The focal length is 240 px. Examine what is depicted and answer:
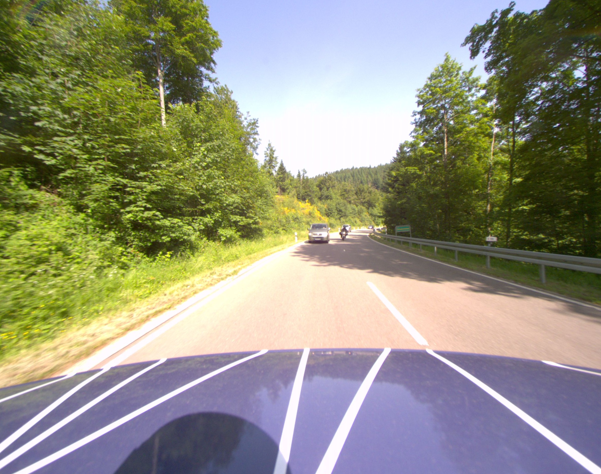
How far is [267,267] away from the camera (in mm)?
10150

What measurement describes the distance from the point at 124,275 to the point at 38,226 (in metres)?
2.46

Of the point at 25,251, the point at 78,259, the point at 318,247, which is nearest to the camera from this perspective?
the point at 25,251

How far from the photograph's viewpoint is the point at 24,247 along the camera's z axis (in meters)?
6.38

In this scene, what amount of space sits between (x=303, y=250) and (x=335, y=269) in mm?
7719

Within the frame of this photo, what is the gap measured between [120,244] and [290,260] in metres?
6.70

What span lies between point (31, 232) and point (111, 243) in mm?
1557

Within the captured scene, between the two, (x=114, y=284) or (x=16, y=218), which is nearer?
(x=114, y=284)

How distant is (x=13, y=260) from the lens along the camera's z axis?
202 inches

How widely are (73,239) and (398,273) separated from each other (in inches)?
425

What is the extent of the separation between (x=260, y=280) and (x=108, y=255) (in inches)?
171

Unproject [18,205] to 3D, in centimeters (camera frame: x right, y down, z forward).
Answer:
(-823, -94, 723)

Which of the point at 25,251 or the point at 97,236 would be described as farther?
the point at 97,236

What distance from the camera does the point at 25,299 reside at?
488cm

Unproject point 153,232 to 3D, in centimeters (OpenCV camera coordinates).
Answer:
(-561, -17, 930)

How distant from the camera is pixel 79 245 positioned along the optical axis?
7.38 metres

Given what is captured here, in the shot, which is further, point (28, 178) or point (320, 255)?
point (320, 255)

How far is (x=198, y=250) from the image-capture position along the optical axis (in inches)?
459

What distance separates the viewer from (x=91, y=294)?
5.69 meters

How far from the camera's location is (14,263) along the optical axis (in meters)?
5.14

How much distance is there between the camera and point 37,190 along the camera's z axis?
870 centimetres

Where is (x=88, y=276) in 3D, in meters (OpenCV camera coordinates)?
(-5.52, 1.02, 6.46)

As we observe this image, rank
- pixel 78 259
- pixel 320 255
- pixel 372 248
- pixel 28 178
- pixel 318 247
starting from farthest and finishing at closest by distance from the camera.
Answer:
1. pixel 318 247
2. pixel 372 248
3. pixel 320 255
4. pixel 28 178
5. pixel 78 259
